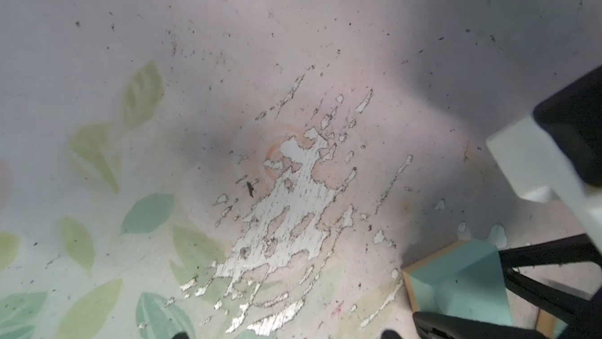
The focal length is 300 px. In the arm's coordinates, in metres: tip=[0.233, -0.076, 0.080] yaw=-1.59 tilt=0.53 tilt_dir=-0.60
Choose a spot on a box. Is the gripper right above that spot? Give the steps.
Box: pixel (457, 281)
Where the gripper would land: (245, 261)
Gap right in the image ~ 0.111 m
Gap up in the image ~ -0.012 m
Image right, in the arm's axes = (cos(yaw), sin(yaw)) = (cos(-1.59), sin(-1.59)) = (-0.019, -1.000)
Image up, in the arm's axes = (-sin(yaw), cos(yaw)) = (1.000, -0.019)
Move = gap right * image right + gap up * image up = 0.111 * (-0.019, -1.000) + (-0.012) * (1.000, -0.019) = (-0.014, -0.111) m
New position = tip + move = (0.233, -0.076) + (-0.014, -0.111) = (0.219, -0.187) m
Distance to move = sqrt((-0.014)**2 + (-0.111)**2) = 0.112 m
Lined up (within 0.02 m)? 0.112 >= 0.02, so no
